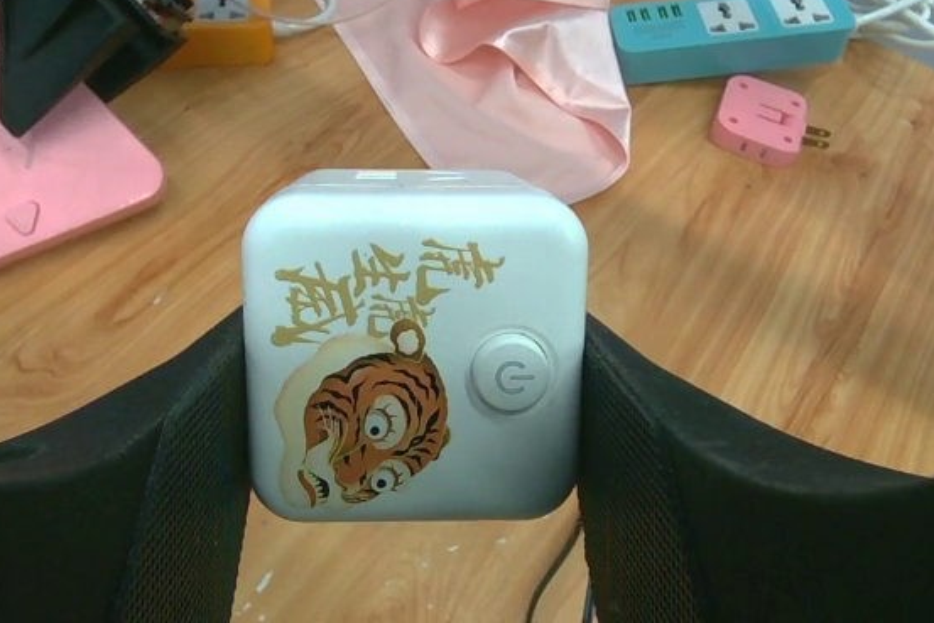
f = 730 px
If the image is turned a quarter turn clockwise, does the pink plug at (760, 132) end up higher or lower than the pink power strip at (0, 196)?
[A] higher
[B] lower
[B] lower

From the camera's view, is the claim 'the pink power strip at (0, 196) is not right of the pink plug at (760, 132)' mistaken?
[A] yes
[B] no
[B] no

